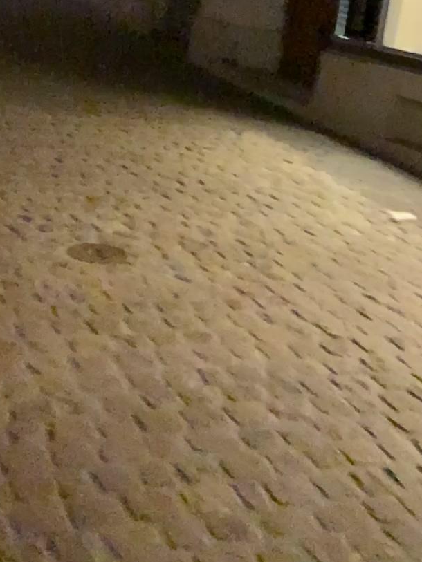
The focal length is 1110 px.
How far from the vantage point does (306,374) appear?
289 cm

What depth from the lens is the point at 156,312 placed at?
3.15 m

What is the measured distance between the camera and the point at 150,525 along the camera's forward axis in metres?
2.16

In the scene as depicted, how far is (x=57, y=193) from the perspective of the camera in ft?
13.4

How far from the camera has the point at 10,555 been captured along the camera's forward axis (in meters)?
2.02

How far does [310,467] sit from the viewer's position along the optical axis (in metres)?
2.44

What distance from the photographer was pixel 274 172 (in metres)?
4.76

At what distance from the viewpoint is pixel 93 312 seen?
3.09 metres
